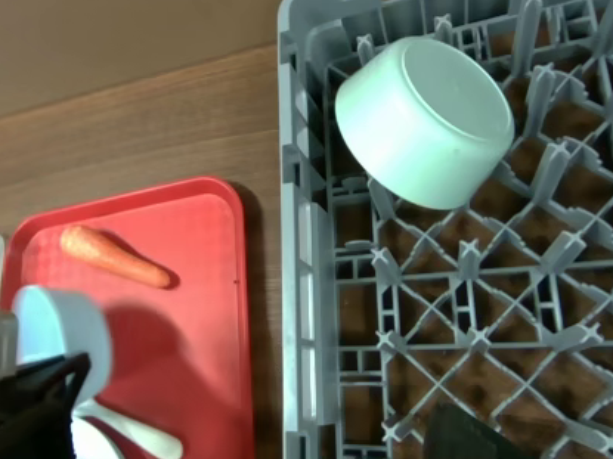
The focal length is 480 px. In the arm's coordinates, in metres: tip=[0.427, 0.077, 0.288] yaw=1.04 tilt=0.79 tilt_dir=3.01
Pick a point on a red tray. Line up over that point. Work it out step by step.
Red tray: pixel (180, 380)
Going straight down, the gripper lands at: (392, 399)
Offset right in the picture ≈ -0.184 m
Offset up in the picture ≈ 0.015 m
Picture right, in the arm's axes = (cos(yaw), sin(yaw)) = (cos(1.04), sin(1.04)) = (0.506, 0.862)
Picture up, in the arm's axes = (-sin(yaw), cos(yaw)) = (-0.862, 0.506)
Move = offset right × picture right + offset up × picture up = -0.184 × (0.506, 0.862) + 0.015 × (-0.862, 0.506) = (-0.106, -0.151) m
Target = tip + move = (0.427, 0.077) + (-0.106, -0.151) = (0.321, -0.074) m
Distance to move = √((-0.106)² + (-0.151)²) = 0.184 m
Lined up to begin with (within 0.02 m)? 0.184 ≥ 0.02, so no
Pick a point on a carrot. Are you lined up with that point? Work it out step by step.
Carrot: pixel (89, 247)
Going straight down, the gripper lands at: (392, 399)
Offset right in the picture ≈ -0.275 m
Offset up in the picture ≈ 0.140 m
Picture right, in the arm's axes = (cos(yaw), sin(yaw)) = (cos(1.04), sin(1.04)) = (0.506, 0.862)
Picture up, in the arm's axes = (-sin(yaw), cos(yaw)) = (-0.862, 0.506)
Move = offset right × picture right + offset up × picture up = -0.275 × (0.506, 0.862) + 0.140 × (-0.862, 0.506) = (-0.260, -0.166) m
Target = tip + move = (0.427, 0.077) + (-0.260, -0.166) = (0.167, -0.089) m
Distance to move = √((-0.260)² + (-0.166)²) = 0.308 m
Lined up (within 0.02 m)? 0.308 ≥ 0.02, so no
